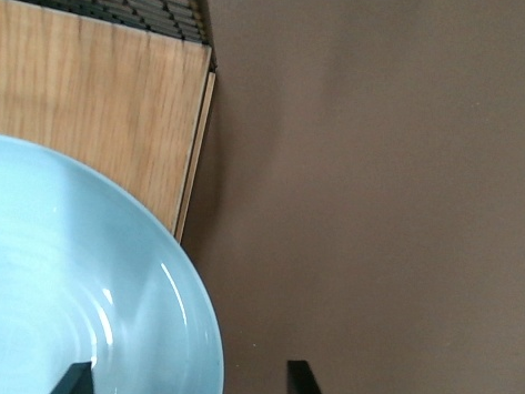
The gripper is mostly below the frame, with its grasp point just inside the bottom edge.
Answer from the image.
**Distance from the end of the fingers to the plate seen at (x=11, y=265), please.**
roughly 116 mm

